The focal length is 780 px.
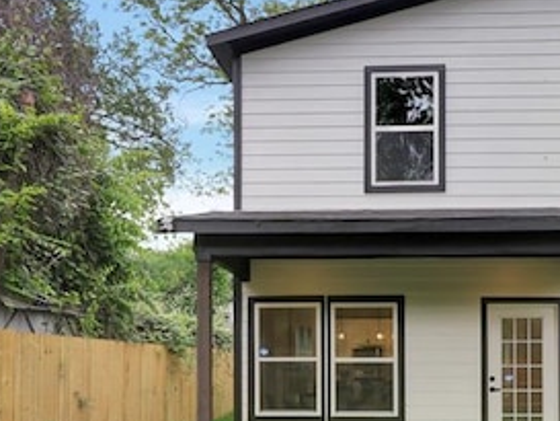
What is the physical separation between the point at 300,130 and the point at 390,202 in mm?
1448

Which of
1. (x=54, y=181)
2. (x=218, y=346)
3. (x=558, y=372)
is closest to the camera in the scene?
(x=558, y=372)

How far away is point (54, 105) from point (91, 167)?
1.06m

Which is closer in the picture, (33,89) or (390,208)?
(390,208)

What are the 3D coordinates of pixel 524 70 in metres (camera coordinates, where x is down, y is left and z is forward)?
(-1.71, -3.00, 9.53)

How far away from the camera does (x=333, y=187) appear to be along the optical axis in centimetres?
977

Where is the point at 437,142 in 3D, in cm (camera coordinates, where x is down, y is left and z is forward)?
(-83, -194, 956)

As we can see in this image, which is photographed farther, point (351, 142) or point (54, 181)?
point (54, 181)

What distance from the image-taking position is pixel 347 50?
33.0 ft

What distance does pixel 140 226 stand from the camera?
1415cm

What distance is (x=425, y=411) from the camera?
940cm

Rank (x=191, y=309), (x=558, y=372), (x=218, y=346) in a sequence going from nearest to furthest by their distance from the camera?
(x=558, y=372), (x=218, y=346), (x=191, y=309)

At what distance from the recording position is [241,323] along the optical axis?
9981 millimetres

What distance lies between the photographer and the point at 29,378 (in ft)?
29.1

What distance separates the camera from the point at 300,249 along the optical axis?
8604 mm

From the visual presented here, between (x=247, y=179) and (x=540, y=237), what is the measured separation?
148 inches

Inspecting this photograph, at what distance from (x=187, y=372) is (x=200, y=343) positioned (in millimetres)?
7214

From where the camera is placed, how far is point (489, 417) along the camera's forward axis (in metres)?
9.26

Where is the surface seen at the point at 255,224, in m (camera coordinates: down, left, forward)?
(0.16, 0.24, 8.42)

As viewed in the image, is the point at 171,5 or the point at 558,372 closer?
the point at 558,372

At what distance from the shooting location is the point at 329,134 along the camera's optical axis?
32.5 ft

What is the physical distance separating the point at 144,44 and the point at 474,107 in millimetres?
12418

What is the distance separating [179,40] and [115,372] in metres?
10.7
